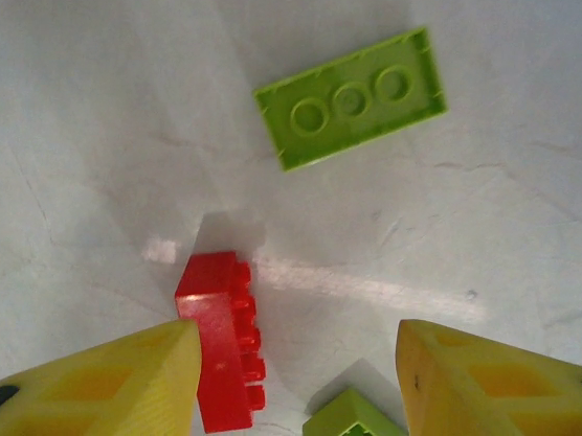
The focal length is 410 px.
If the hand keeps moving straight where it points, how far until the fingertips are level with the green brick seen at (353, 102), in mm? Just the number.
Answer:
77
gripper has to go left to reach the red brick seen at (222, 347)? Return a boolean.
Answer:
True
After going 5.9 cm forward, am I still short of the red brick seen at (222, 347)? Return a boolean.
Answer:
False
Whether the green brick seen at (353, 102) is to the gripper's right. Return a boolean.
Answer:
True
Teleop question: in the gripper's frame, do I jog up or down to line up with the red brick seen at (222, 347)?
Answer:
down
